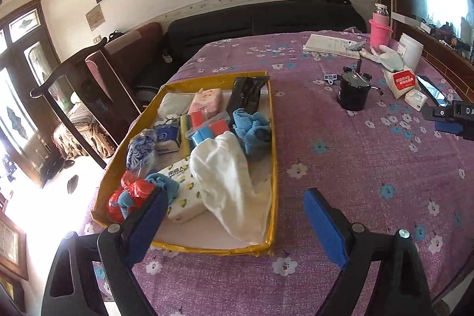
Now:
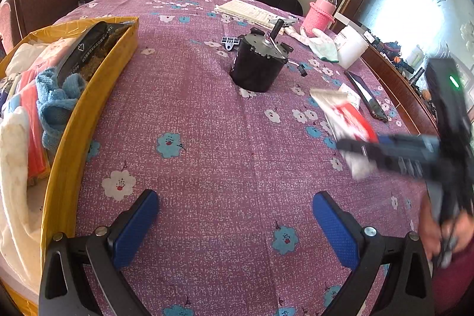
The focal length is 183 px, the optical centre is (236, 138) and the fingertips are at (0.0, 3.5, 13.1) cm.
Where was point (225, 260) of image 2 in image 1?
[358, 202]
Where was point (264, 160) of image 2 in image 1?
[370, 149]
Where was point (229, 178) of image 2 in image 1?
[354, 160]
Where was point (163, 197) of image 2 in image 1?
[324, 173]
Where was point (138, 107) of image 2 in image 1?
[293, 129]
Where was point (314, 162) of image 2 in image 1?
[399, 147]
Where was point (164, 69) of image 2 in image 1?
[297, 105]
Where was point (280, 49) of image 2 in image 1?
[364, 79]
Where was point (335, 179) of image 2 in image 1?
[413, 157]
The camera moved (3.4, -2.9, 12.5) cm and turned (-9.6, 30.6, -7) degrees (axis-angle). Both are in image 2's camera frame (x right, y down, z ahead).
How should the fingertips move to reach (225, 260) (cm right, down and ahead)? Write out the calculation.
Same point in image 1: (358, 202)
Lens distortion: noticeable, but triangulation still works here
Without the rotation = (358, 202) rotated by (9.6, -30.6, 7) degrees = (239, 168)
Shift in y = 168 − 260 = -92 px
Pixels from centre = 168 − 138 = 30 px
Depth = (focal length × move down − pixels from centre × move ahead) ÷ shift = (183 × (-2.9) − 30 × 12.5) ÷ (-92) = (-530.7 − 375) ÷ (-92) = -905.7 ÷ (-92) = 9.8 cm
Right of the camera ≈ -0.7 cm
Down from the camera ≈ 7.9 cm
Offset = (right, down, depth) − fingertips = (-0.7, 7.9, 9.8) − (0.0, 3.5, 13.1) = (-0.7, 4.4, -3.3) cm
Would closing now pinch that exact spot? no
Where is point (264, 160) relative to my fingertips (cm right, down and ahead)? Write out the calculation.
Same point in image 1: (370, 149)
Lens distortion: too large to triangulate
Depth ≈ 15.8 cm
Right of the camera = (x − centre x) × depth ÷ focal length = (264 − 236) × 15.8 ÷ 183 = 2.4 cm
Down from the camera = (y − centre y) × depth ÷ focal length = (160 − 138) × 15.8 ÷ 183 = 1.9 cm
Offset = (right, down, depth) − fingertips = (2.4, 1.9, 15.8) − (0.0, 3.5, 13.1) = (2.4, -1.6, 2.7) cm
Would closing now pinch that exact spot? no
